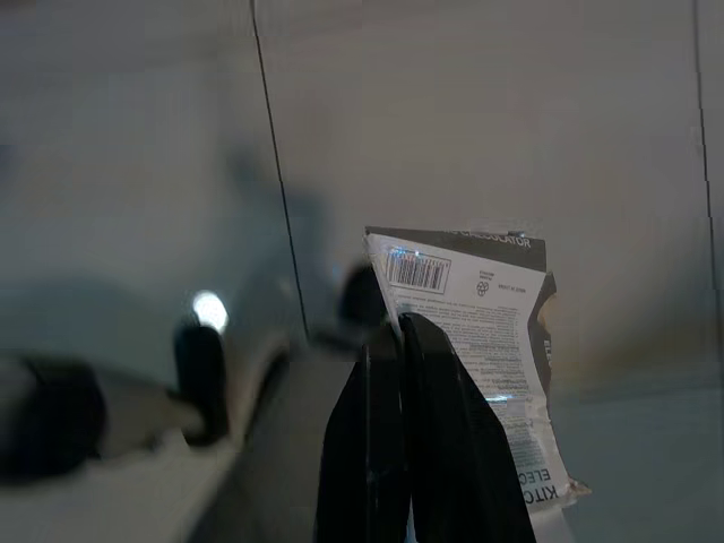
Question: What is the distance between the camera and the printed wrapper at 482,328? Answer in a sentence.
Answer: The printed wrapper at 482,328 is at a depth of 0.142 m.

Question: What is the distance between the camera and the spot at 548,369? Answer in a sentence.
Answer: The spot at 548,369 is at a depth of 0.155 m.

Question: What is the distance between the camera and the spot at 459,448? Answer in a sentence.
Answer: The spot at 459,448 is at a depth of 0.071 m.

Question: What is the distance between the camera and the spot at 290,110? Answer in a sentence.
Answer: The spot at 290,110 is at a depth of 0.703 m.

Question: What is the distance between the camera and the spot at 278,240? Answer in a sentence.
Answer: The spot at 278,240 is at a depth of 0.706 m.

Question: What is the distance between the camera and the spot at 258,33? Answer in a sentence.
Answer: The spot at 258,33 is at a depth of 0.713 m.

